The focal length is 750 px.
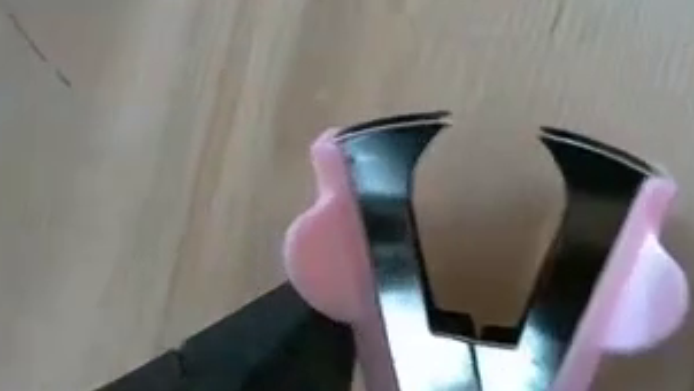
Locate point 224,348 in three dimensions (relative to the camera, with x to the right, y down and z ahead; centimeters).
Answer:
(-1.2, 1.6, 8.0)

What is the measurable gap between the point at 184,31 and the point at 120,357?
0.153ft

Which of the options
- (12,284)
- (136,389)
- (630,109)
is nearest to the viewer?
(136,389)

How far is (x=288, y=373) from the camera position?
0.265ft

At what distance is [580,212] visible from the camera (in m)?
0.075

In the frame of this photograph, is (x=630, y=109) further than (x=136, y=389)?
Yes

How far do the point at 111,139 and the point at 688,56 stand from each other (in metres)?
0.080

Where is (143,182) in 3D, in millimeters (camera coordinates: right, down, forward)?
(-27, -2, 110)

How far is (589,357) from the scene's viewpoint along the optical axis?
0.078m

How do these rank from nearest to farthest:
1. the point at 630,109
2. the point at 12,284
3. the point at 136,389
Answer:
the point at 136,389 < the point at 630,109 < the point at 12,284

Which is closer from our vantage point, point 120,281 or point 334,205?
point 334,205

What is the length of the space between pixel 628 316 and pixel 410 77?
44 millimetres

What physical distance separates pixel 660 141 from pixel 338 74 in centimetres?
4.4

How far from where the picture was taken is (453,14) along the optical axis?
99 mm

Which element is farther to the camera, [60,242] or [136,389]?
[60,242]

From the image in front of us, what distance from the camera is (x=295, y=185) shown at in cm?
10.5

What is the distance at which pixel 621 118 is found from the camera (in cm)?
9.4

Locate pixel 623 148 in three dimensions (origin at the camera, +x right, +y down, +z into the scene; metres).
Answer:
(0.037, -0.006, 0.095)

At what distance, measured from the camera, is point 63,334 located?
11.4 centimetres

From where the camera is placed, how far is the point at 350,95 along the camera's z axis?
0.103 meters

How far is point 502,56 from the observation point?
0.098 metres

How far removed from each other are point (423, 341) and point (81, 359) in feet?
0.182

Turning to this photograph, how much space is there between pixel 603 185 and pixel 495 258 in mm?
28
